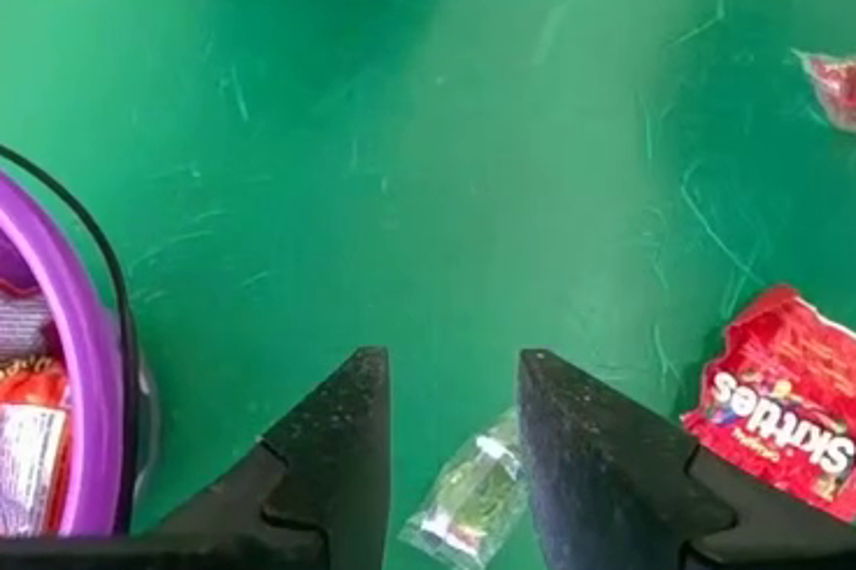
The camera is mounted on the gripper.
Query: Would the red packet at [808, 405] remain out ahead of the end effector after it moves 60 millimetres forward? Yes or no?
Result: Yes
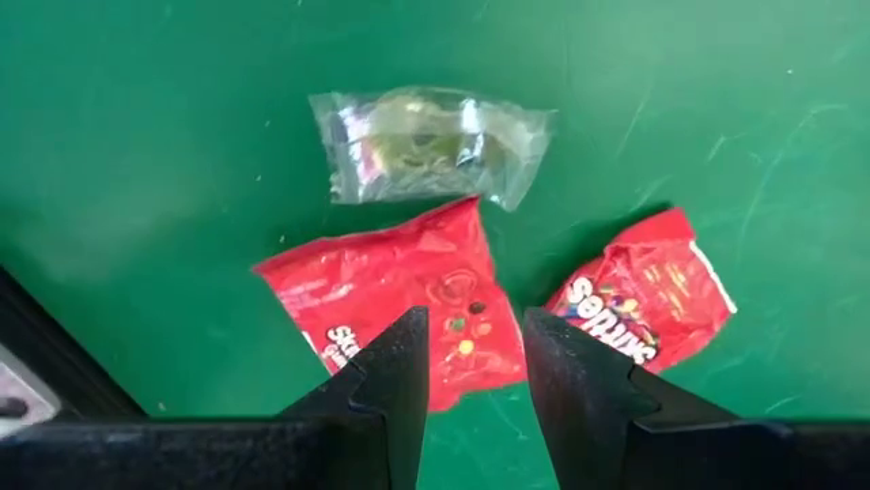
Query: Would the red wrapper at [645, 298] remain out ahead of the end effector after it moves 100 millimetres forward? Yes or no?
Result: No
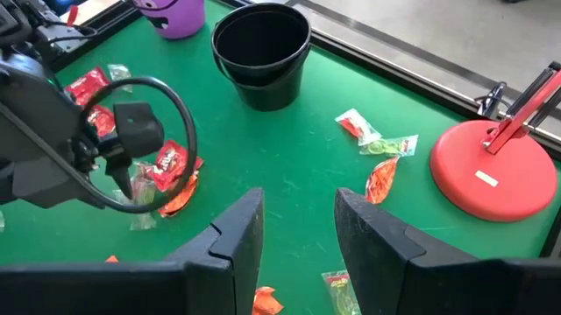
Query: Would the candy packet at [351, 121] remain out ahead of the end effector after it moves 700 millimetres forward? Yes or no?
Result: No
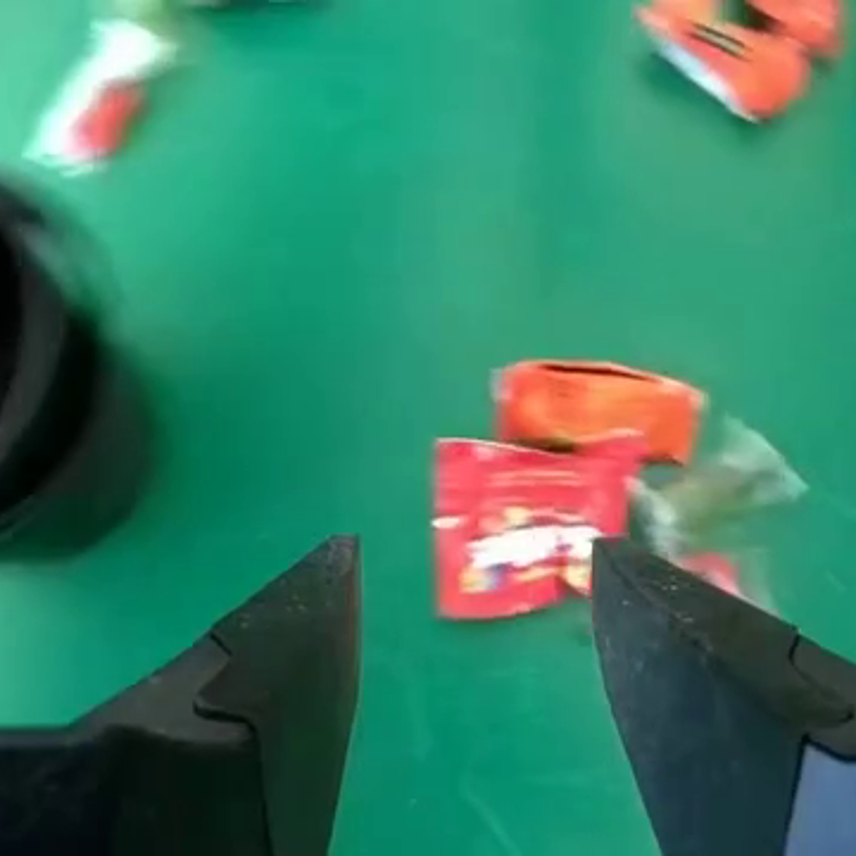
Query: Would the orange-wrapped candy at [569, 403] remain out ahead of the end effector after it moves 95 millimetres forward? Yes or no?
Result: Yes
